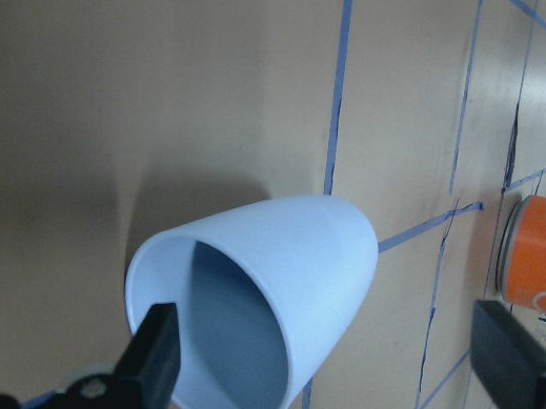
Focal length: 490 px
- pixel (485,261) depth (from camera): 68.1 cm
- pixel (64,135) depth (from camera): 16.4 cm
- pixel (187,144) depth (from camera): 20.6 cm
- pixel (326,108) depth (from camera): 28.2 cm
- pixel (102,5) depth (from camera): 16.4 cm
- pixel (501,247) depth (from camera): 73.4 cm
